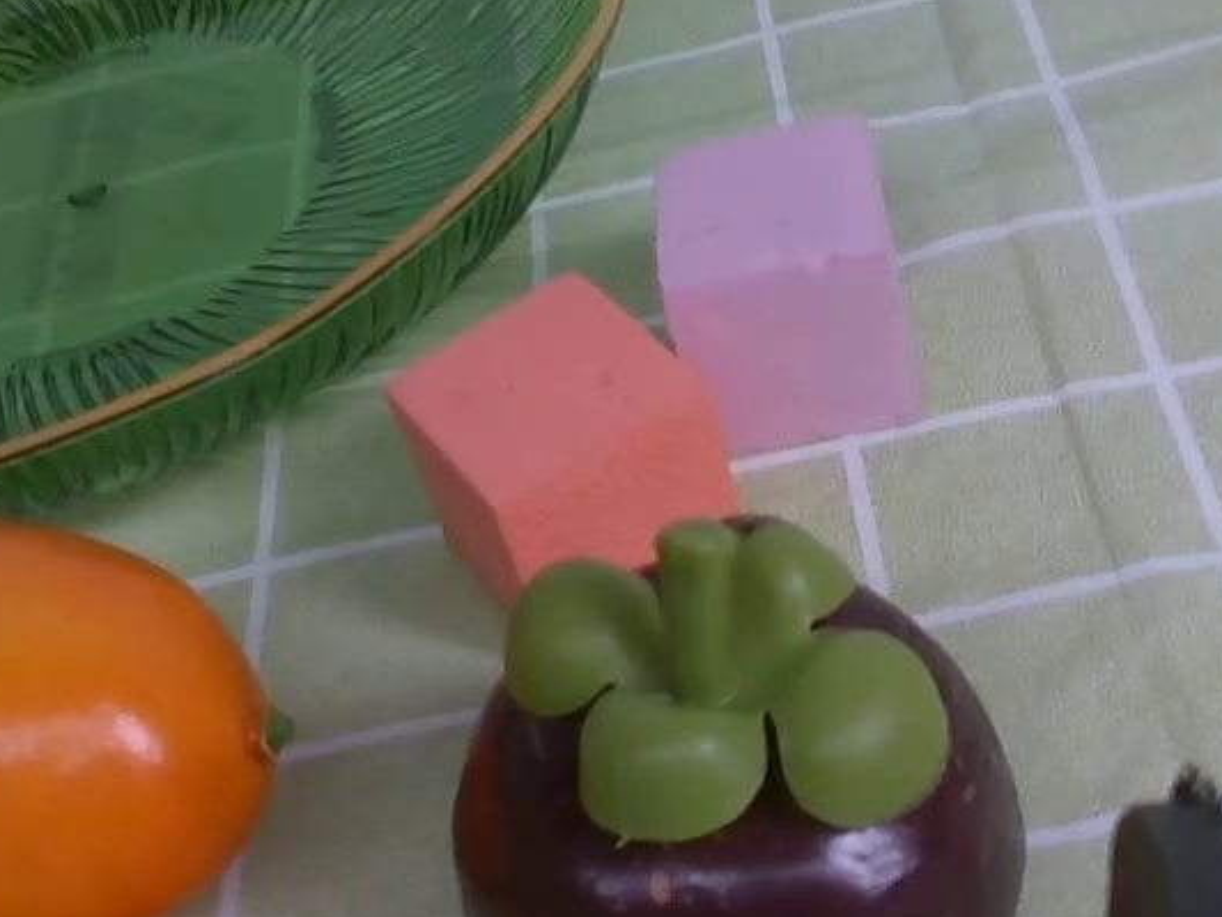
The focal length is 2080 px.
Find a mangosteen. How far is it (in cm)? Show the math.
Position in the image: (731, 807)
Endpoints: (467, 912), (995, 733)
Size in the image = sqrt((995 - 467)^2 + (912 - 733)^2) = 558 px
Physical size: about 6.1 cm
Depth = focal length * physical size / size in the image = 2080 * 6.1 / 558 = 22.7 cm
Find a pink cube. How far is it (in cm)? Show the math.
Position in the image: (772, 214)
Endpoints: (752, 134), (810, 439)
Size in the image = sqrt((810 - 752)^2 + (439 - 134)^2) = 310 px
Physical size: about 4.8 cm
Depth = focal length * physical size / size in the image = 2080 * 4.8 / 310 = 32.2 cm
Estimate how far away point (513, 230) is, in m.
0.392
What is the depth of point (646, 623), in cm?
22.2
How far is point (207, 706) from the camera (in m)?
0.274
